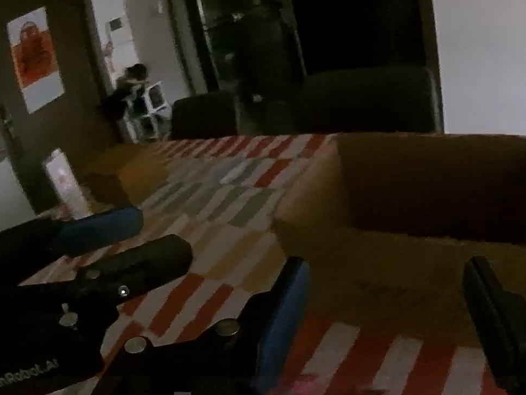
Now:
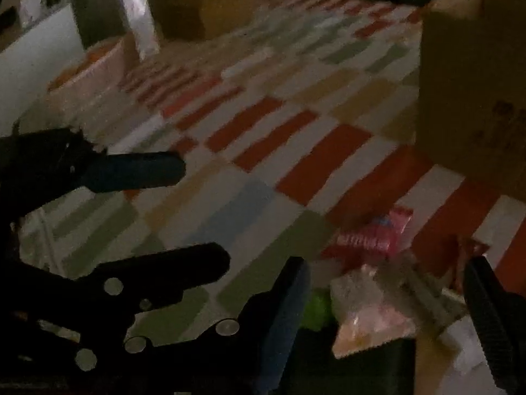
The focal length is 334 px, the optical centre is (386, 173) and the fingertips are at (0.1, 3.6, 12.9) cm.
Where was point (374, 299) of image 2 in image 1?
out of view
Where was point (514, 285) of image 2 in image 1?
out of view
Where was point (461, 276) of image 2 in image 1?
out of view
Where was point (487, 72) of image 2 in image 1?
[337, 263]
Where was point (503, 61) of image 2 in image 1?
[345, 254]
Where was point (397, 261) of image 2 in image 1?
out of view
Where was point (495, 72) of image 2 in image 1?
[343, 262]
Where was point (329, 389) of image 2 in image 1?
out of view
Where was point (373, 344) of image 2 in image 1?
out of view
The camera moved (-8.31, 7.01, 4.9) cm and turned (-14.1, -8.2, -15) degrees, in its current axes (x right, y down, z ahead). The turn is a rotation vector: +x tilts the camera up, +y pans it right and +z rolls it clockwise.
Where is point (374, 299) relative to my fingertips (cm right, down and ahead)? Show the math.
Same point in image 1: out of view, so can't triangulate
Depth by eye ≈ 19.3 cm
Right of the camera ≈ -0.7 cm
Down from the camera ≈ 7.7 cm
Offset = (right, down, depth) - fingertips = (-0.7, 7.7, 19.3) - (0.1, 3.6, 12.9) = (-0.8, 4.1, 6.4) cm
Between the fingers? no
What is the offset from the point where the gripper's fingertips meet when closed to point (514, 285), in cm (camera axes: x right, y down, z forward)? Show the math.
Same point in image 1: out of view, so can't triangulate
Depth by eye ≈ 22.5 cm
Right of the camera ≈ 9.5 cm
Down from the camera ≈ 8.4 cm
Offset = (right, down, depth) - fingertips = (9.5, 8.4, 22.5) - (0.1, 3.6, 12.9) = (9.4, 4.8, 9.6) cm
Between the fingers? no
